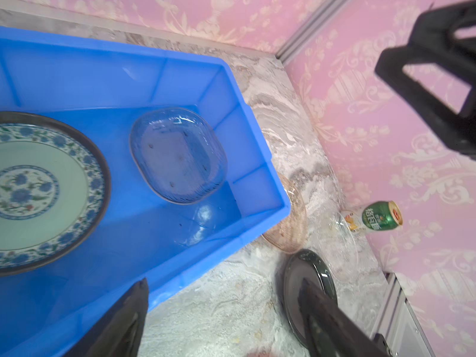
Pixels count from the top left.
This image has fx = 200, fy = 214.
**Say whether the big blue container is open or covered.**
The big blue container is open at the top.

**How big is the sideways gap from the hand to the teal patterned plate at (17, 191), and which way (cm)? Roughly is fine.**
left: 20 cm

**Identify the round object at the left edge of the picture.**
It is a plate with a floral pattern and a dark rim.

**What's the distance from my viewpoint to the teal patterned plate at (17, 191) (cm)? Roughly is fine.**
about 20 cm

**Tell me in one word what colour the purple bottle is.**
Green

